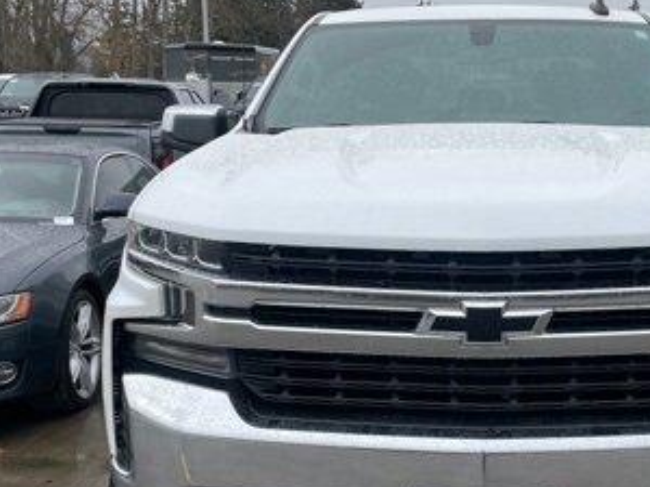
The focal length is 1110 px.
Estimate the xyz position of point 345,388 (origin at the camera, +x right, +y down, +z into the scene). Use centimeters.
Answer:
(5, 36, 278)

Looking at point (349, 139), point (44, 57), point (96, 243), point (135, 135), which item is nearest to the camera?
point (349, 139)

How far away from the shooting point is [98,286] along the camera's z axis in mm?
6371

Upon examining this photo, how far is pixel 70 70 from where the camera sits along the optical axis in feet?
150

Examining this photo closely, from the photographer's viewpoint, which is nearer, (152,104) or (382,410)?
(382,410)

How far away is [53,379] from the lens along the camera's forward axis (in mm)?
5802

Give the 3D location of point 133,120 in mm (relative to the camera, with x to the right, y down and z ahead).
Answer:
(-1912, -1245, 11552)

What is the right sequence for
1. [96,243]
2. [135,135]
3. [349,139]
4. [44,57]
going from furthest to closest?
[44,57], [135,135], [96,243], [349,139]

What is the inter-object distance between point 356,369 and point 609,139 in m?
1.29

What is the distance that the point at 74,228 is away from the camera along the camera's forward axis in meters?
6.54

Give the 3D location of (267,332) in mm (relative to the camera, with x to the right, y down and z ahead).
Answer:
(-138, 220, 2771)

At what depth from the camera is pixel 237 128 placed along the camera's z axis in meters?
4.27

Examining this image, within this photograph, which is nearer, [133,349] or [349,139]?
[133,349]

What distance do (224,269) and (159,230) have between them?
276 millimetres

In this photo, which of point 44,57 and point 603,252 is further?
point 44,57

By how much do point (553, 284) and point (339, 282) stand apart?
525mm

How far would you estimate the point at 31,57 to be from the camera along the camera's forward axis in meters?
43.3

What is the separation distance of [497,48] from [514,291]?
6.50 feet

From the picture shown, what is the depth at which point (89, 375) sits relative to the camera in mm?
6194

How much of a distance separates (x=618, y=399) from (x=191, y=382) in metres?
1.08

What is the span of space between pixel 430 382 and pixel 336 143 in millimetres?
1083

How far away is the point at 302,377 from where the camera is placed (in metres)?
2.80

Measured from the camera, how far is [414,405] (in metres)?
2.74
